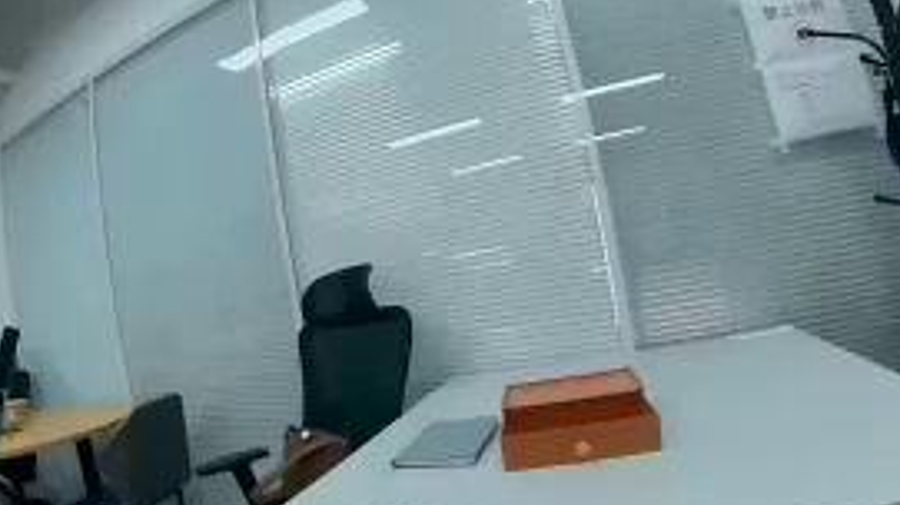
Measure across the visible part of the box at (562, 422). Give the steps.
Real size ≈ 25.8 cm
Opposite edges: (501, 432), (649, 408)
Size in pixels = √((649 - 501)² + (432 - 408)²) = 150 px
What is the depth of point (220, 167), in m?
1.951
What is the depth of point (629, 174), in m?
1.379
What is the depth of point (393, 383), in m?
1.411
